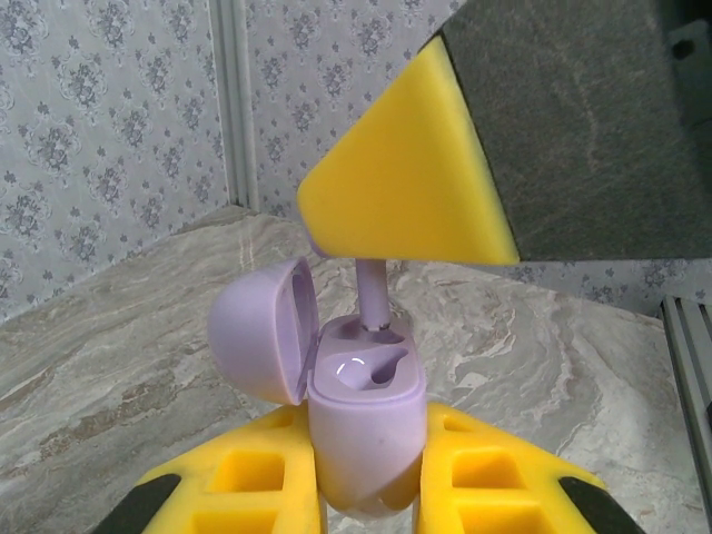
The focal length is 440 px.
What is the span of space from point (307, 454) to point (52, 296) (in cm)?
63.3

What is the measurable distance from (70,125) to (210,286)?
10.24 inches

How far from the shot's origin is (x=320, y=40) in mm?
667

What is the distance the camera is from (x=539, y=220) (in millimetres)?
63

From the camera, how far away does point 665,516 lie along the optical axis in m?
0.343

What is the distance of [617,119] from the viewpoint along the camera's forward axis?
54 mm

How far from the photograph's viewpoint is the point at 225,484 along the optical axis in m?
0.066

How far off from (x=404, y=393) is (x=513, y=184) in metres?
0.035

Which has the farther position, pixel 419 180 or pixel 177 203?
pixel 177 203

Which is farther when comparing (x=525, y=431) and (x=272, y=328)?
(x=525, y=431)

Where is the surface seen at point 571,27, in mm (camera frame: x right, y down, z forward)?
(26, -29, 53)

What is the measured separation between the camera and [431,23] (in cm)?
59.4

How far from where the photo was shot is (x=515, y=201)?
0.207ft

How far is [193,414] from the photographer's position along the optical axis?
400mm

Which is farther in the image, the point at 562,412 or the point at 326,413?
the point at 562,412

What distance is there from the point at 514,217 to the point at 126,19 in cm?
67.7

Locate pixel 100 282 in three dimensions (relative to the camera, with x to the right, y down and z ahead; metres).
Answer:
(-0.344, 0.019, 0.571)

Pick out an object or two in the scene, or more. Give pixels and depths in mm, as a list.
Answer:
- charging case (366, 428): 66 mm
